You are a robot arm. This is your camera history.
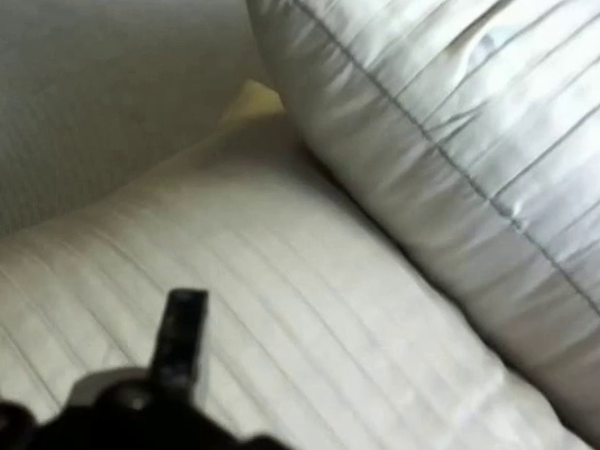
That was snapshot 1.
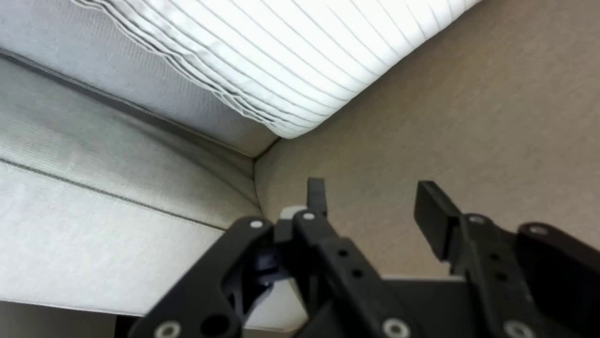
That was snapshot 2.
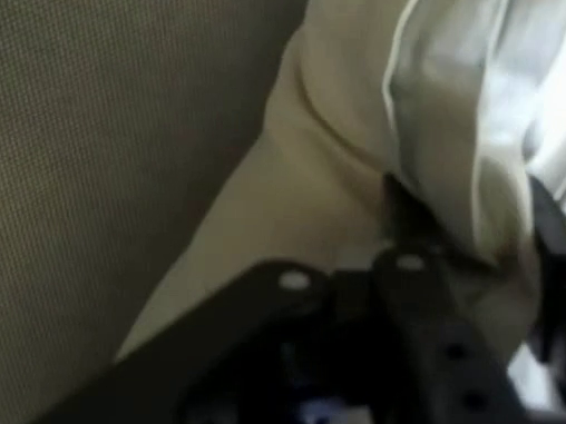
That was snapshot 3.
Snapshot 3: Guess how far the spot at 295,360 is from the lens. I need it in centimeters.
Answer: 11.8 centimeters.
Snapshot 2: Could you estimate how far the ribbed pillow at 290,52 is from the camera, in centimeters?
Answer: 28.6 centimeters.
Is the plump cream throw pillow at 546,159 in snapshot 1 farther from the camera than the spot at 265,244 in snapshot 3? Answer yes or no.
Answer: Yes.
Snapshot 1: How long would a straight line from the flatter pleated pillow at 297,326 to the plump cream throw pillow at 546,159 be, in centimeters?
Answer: 10.6 centimeters.
